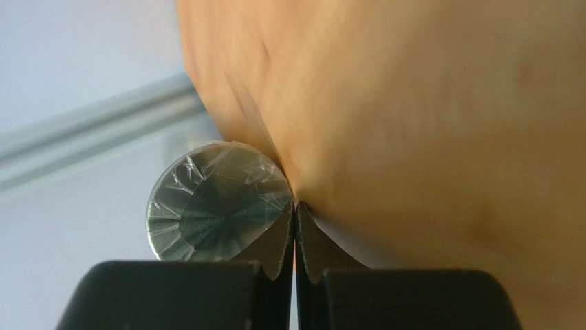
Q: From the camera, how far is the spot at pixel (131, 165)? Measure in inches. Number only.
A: 10.4
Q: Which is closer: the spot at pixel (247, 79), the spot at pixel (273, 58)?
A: spot at pixel (273, 58)
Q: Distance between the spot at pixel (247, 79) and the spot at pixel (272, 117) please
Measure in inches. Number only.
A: 0.9
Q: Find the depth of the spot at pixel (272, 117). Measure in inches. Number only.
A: 4.9
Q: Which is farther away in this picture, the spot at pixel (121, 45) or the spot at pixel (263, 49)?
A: spot at pixel (121, 45)
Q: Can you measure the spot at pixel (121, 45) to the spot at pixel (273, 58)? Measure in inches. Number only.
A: 5.9
